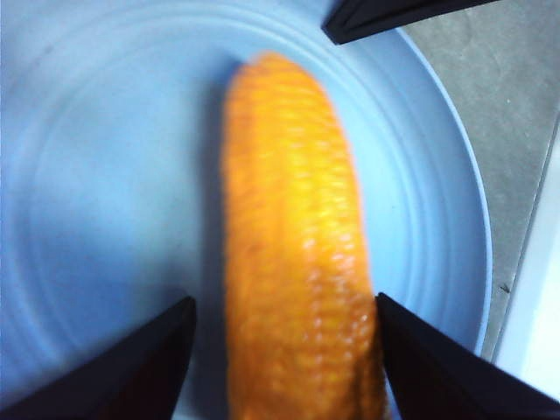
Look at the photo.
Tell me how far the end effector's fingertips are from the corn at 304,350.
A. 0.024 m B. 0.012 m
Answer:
A.
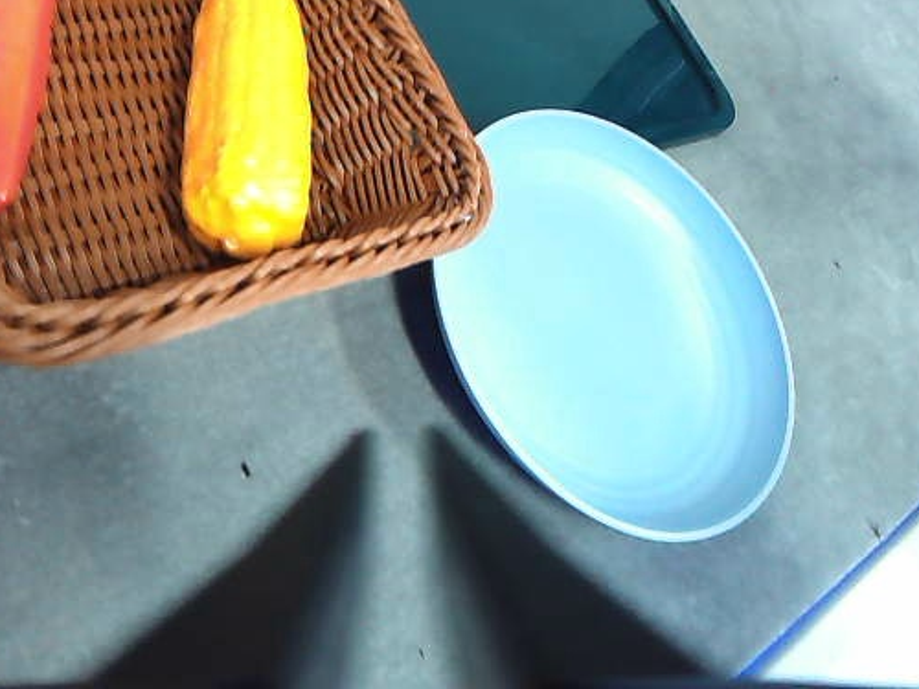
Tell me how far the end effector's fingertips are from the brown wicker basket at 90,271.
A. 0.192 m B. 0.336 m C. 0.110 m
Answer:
A.
